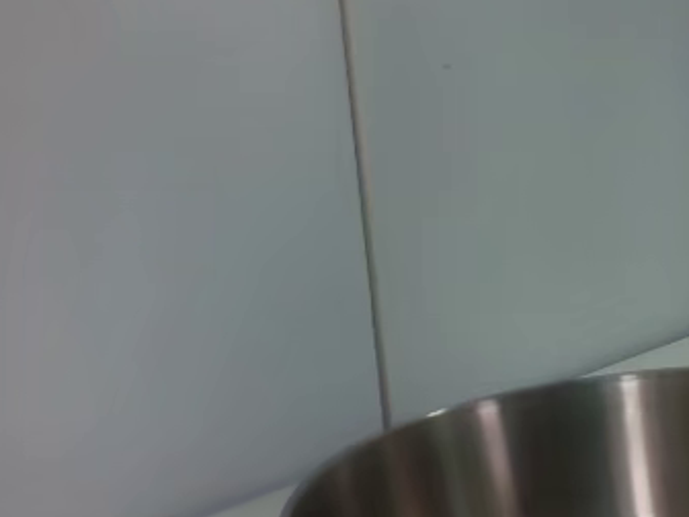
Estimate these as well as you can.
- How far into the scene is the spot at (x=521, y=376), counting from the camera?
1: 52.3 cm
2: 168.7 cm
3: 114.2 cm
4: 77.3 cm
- 4
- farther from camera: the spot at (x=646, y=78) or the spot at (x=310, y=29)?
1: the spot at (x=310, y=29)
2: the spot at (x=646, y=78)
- 2
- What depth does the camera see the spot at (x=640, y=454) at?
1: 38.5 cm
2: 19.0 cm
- 1
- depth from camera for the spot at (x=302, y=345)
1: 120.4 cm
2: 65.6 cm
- 2
